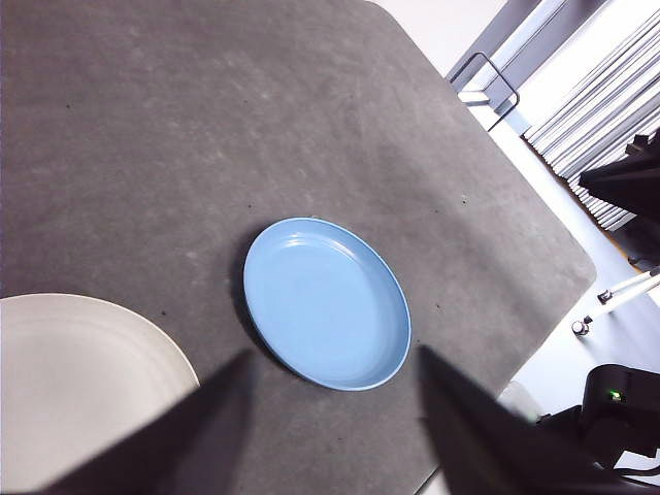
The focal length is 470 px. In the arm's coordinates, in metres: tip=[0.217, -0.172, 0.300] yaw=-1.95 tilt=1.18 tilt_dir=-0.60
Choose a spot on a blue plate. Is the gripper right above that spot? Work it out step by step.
Blue plate: pixel (328, 308)
Spot straight below the gripper: below the picture
Gap right in the picture ~ 0.128 m
Gap up in the picture ~ 0.235 m
Picture right, in the arm's axes = (cos(yaw), sin(yaw)) = (cos(-1.95), sin(-1.95)) = (-0.370, -0.929)
Picture up, in the arm's axes = (-sin(yaw), cos(yaw)) = (0.929, -0.370)
Move = gap right * picture right + gap up * picture up = 0.128 * (-0.370, -0.929) + 0.235 * (0.929, -0.370) = (0.171, -0.206) m
Goal = tip + move = (0.217, -0.172) + (0.171, -0.206) = (0.388, -0.378) m
Length of the move = sqrt(0.171**2 + (-0.206)**2) = 0.268 m
Lined up (within 0.02 m)? 0.268 >= 0.02, so no
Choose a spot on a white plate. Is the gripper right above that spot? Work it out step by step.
White plate: pixel (90, 370)
Spot straight below the gripper: below the picture
Gap right in the picture ~ -0.066 m
Gap up in the picture ~ 0.112 m
Picture right, in the arm's axes = (cos(yaw), sin(yaw)) = (cos(-1.95), sin(-1.95)) = (-0.370, -0.929)
Picture up, in the arm's axes = (-sin(yaw), cos(yaw)) = (0.929, -0.370)
Move = gap right * picture right + gap up * picture up = -0.066 * (-0.370, -0.929) + 0.112 * (0.929, -0.370) = (0.128, 0.020) m
Goal = tip + move = (0.217, -0.172) + (0.128, 0.020) = (0.345, -0.152) m
Length of the move = sqrt(0.128**2 + 0.020**2) = 0.130 m
Lined up (within 0.02 m)? 0.130 >= 0.02, so no
